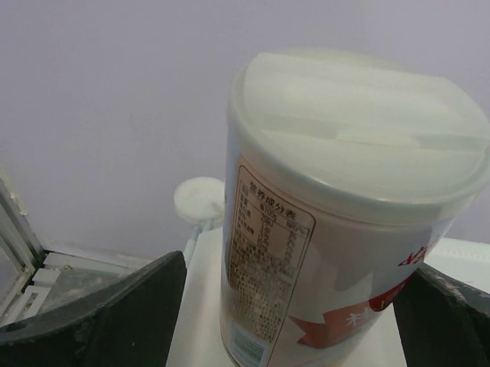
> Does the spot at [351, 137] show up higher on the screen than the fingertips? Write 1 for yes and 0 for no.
1
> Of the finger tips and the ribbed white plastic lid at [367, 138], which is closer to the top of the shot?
the ribbed white plastic lid at [367, 138]
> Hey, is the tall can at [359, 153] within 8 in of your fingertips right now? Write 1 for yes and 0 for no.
1
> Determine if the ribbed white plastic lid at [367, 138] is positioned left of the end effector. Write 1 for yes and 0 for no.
0
